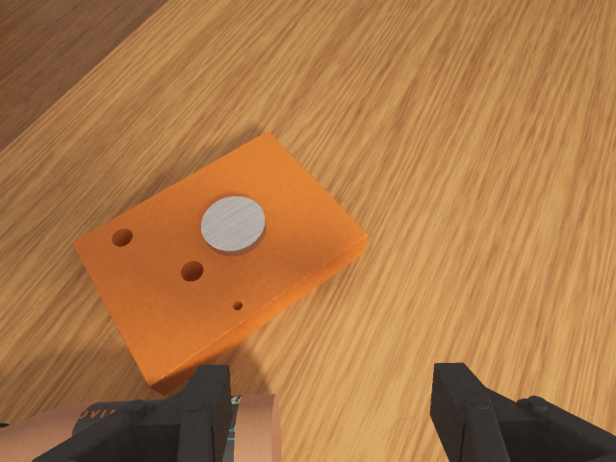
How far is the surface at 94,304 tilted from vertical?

90 deg

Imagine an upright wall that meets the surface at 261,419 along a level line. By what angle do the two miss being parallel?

66 deg

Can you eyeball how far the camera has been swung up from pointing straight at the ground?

30 deg

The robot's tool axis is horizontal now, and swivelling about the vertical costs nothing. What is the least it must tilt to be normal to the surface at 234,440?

87 deg

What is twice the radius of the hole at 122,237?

1.2cm

